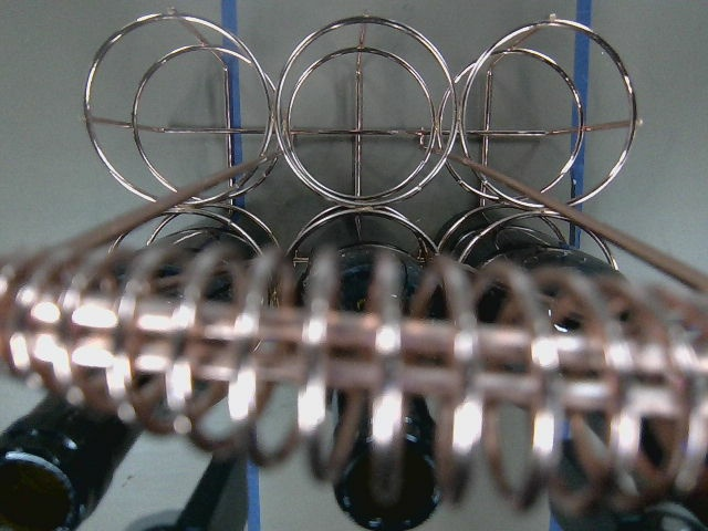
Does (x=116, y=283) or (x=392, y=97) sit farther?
(x=392, y=97)

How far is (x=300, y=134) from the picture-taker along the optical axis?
1.145 ft

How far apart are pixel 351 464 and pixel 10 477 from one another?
0.075m

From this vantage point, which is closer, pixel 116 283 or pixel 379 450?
pixel 379 450

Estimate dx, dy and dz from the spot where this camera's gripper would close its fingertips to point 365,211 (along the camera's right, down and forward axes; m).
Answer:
(-0.007, -0.094, 0.184)

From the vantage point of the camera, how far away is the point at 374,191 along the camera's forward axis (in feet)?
1.174

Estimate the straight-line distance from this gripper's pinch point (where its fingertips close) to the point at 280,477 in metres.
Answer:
0.263

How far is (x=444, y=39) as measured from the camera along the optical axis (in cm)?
34.2

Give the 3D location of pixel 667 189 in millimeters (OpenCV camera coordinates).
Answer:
(219, -52, 364)

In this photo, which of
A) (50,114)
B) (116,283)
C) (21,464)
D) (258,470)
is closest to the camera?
(21,464)

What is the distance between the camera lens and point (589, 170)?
1.182ft

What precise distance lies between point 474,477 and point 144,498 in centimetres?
25.0

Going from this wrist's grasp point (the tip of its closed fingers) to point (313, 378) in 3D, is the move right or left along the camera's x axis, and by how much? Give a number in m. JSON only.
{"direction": "left", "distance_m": 0.021}

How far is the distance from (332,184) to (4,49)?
0.763ft

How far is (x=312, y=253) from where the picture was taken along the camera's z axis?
358mm

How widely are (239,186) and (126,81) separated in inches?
3.99

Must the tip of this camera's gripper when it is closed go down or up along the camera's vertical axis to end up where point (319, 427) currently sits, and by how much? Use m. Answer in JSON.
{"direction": "up", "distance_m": 0.022}

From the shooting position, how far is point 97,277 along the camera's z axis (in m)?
0.140

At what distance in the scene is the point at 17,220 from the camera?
0.353 meters

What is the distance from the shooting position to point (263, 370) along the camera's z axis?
0.387 ft

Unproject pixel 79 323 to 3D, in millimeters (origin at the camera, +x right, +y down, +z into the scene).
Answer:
(-67, 15, 122)

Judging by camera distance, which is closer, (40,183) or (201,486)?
(201,486)

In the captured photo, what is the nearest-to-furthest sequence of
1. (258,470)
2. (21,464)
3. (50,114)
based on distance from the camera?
1. (21,464)
2. (50,114)
3. (258,470)

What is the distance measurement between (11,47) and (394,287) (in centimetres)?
32.1

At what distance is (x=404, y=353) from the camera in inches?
4.42

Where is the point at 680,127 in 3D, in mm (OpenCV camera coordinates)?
(225, -94, 357)
